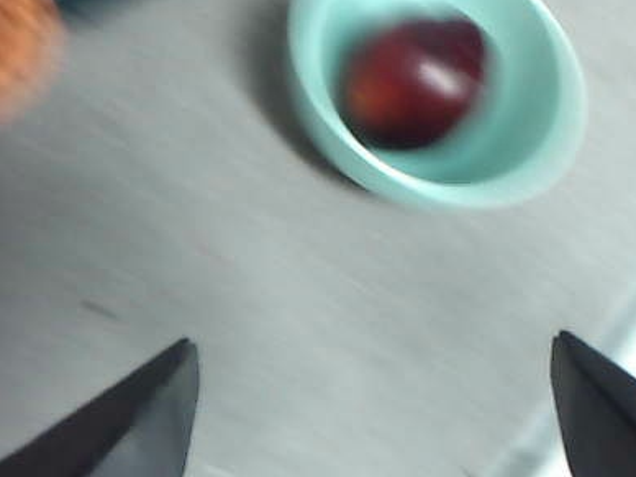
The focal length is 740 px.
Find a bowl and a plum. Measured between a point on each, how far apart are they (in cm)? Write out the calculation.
Bowl: pixel (530, 135), depth ≈ 32.2 cm
Plum: pixel (410, 79), depth ≈ 30.1 cm
Difference across the image ≈ 5.7 cm
Depth difference = 32.2 - 30.1 = 2.1 cm
Straight-line distance = √(difference across the image² + depth difference²) = √(5.7² + 2.1²) = 6.1 cm
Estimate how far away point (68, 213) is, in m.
0.27
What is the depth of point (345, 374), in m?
0.29
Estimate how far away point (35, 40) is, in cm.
23.1
